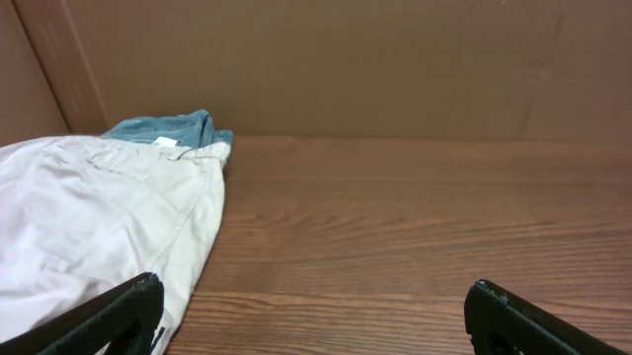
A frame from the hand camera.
distance from camera to pixel (193, 209)?
A. 37.9 cm
B. 25.9 cm
Answer:
A.
does pixel (549, 109) sit further than 120 cm away from the lens
A. Yes
B. No
Answer:
B.
Distance from pixel (549, 109) to pixel (266, 157)?
A. 79.7 cm
B. 121.7 cm
C. 52.3 cm
Answer:
C.
Need the closer of pixel (548, 179) and pixel (29, 122) to the camera.
A. pixel (29, 122)
B. pixel (548, 179)
Answer:
B.
Straight-line distance, pixel (84, 268) to pixel (117, 152)?
A. 45.8 cm
B. 22.9 cm
C. 91.9 cm
Answer:
B.
what is distance of pixel (266, 157) to the camera
A. 19.9 cm
B. 33.2 cm
C. 55.4 cm
D. 11.9 cm
Answer:
C.
From where this photo was taken, how far away is pixel (117, 152)?
A. 32.2 cm
B. 45.7 cm
Answer:
B.
